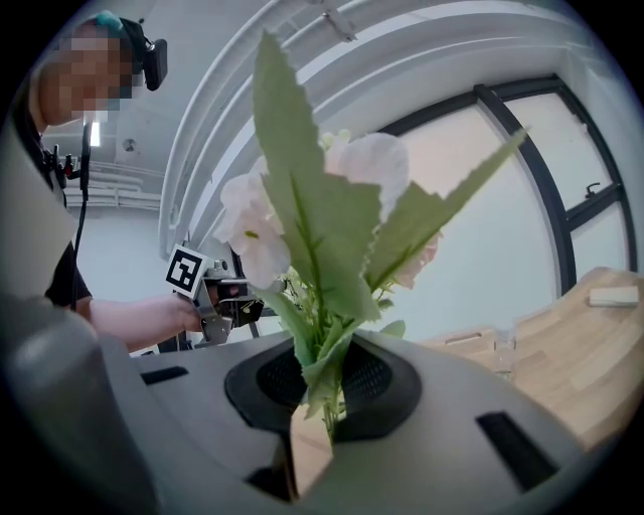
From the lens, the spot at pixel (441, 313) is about 68.7 cm away.
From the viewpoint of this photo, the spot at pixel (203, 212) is 134.5 cm away.
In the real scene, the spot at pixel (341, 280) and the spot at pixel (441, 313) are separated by 94.7 cm, point to point.
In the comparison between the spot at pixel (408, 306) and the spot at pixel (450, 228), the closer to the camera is the spot at pixel (450, 228).
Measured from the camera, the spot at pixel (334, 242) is 6.1 cm away.
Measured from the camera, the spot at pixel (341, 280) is 6.4 cm away.
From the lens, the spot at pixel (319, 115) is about 64.3 cm away.
